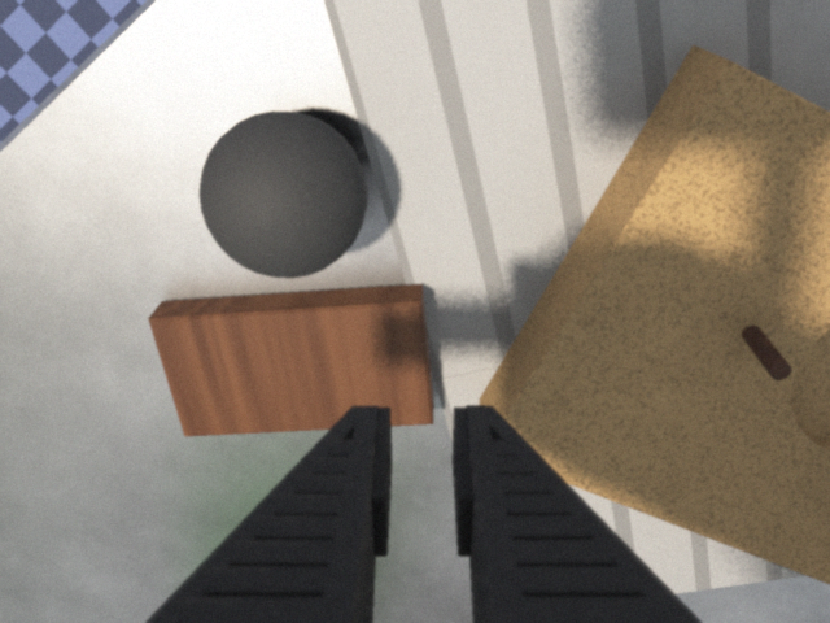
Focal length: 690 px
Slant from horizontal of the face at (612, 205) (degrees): 90
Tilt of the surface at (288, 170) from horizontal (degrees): 37
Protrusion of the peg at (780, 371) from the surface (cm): 2
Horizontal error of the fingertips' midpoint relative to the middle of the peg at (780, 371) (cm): 8
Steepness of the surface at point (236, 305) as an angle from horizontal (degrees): 90
